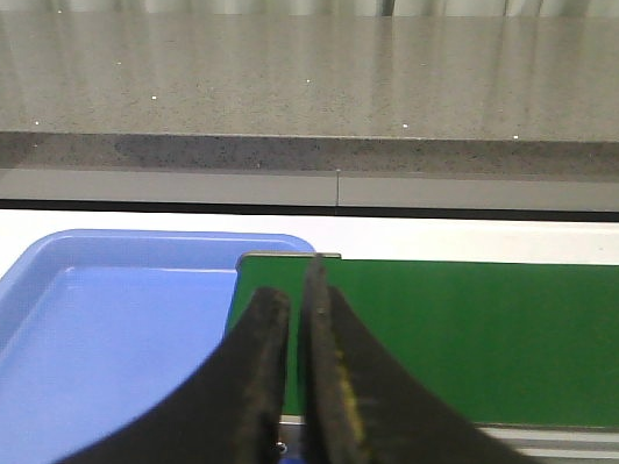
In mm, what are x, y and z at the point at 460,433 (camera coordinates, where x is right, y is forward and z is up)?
(17, 68, -23)

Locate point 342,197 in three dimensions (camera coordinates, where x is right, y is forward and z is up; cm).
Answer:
(3.7, 62.7, 3.8)

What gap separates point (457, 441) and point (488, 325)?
32.8 centimetres

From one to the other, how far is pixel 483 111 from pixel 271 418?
0.63 meters

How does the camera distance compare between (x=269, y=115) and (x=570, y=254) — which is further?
(x=269, y=115)

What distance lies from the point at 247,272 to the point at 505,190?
0.33 metres

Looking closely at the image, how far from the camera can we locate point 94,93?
2.248ft

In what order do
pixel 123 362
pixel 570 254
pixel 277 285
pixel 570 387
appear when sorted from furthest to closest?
pixel 570 254 > pixel 123 362 > pixel 277 285 > pixel 570 387

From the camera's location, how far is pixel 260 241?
1.729 feet

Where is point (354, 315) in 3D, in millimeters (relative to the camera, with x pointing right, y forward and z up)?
(8, 100, -14)

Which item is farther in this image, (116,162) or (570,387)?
(116,162)

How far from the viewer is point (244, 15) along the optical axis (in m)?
1.08

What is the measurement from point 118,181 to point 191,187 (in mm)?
80

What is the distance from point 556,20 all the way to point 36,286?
3.244ft

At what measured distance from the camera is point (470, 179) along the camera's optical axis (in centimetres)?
60.5

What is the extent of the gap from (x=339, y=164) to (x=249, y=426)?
541 mm

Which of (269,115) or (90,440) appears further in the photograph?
(269,115)

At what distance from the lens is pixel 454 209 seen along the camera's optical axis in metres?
0.63

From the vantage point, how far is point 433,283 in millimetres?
414

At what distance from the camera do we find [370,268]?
0.43m

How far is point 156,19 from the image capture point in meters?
1.05

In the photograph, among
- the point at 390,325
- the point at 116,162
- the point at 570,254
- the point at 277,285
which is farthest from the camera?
the point at 116,162

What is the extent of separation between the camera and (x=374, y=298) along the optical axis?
15.78 inches
